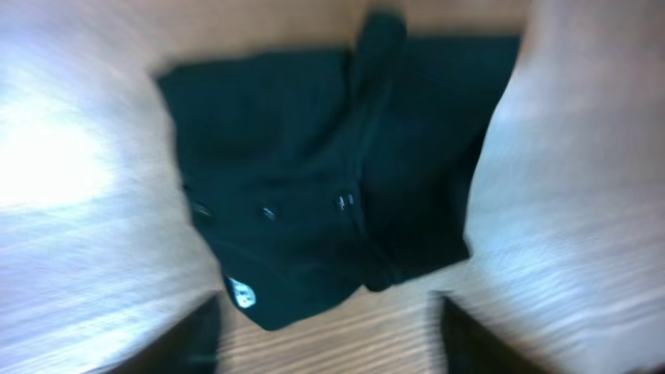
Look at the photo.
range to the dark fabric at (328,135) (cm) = 25
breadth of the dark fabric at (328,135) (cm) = 25
